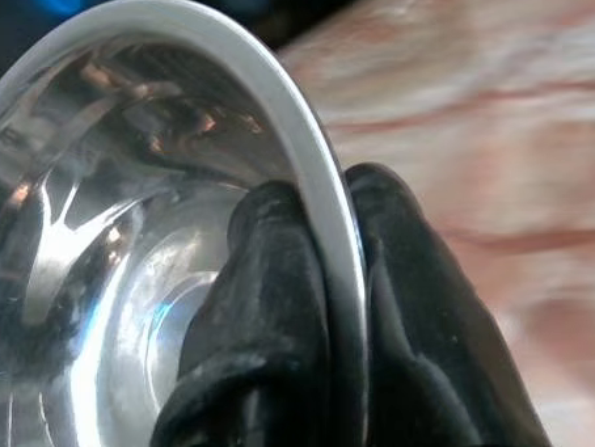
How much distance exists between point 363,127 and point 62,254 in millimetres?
357

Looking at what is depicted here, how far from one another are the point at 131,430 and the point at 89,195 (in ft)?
0.204

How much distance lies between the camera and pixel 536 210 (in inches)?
11.71

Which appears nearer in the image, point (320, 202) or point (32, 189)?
point (320, 202)

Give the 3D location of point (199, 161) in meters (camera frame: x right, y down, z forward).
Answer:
(-0.024, -0.015, 0.130)

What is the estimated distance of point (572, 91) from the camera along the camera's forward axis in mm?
366

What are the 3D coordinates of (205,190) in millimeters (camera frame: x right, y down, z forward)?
(-23, -8, 132)

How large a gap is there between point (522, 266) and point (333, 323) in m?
0.234

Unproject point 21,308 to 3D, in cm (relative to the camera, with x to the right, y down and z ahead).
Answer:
(-7.7, 2.4, 14.8)

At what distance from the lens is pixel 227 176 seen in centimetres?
12.7

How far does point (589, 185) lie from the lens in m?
0.292

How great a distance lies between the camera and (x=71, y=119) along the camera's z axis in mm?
134

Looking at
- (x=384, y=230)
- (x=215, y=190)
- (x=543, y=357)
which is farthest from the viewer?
(x=543, y=357)

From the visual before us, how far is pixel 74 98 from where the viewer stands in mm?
129

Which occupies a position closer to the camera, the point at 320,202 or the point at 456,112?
the point at 320,202

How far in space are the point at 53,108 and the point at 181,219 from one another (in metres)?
0.040

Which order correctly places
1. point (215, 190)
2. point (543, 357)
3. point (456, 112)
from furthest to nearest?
point (456, 112)
point (543, 357)
point (215, 190)

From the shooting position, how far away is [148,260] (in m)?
0.140

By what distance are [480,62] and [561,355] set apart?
0.308 m

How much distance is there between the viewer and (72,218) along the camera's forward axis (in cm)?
14.6

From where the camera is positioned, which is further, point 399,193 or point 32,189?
point 32,189

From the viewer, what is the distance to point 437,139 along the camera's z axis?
0.401 meters

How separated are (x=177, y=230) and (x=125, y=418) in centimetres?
5.0
